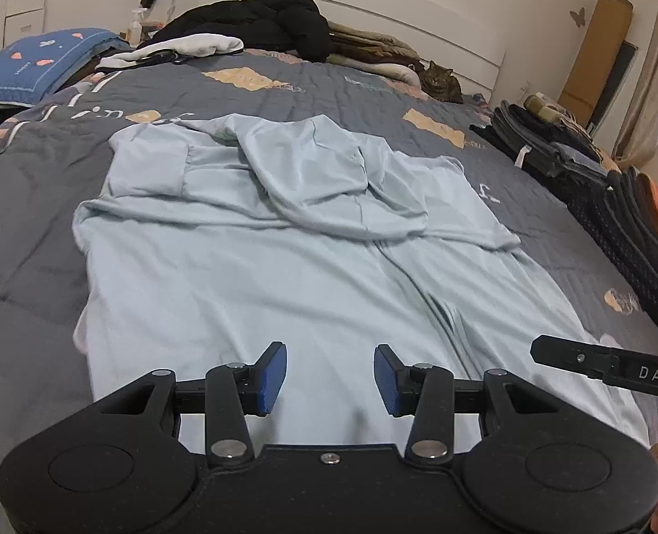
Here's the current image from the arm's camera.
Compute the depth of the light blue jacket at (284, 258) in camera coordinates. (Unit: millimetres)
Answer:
It's roughly 278 mm from the lens.
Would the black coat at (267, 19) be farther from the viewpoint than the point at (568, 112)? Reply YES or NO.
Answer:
NO
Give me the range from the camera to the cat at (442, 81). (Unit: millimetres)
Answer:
About 1385 mm from the camera.
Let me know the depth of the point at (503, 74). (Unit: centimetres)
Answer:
169.0 cm or so.
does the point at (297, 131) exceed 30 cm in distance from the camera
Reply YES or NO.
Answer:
YES
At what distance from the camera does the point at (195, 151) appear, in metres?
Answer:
0.348 m.
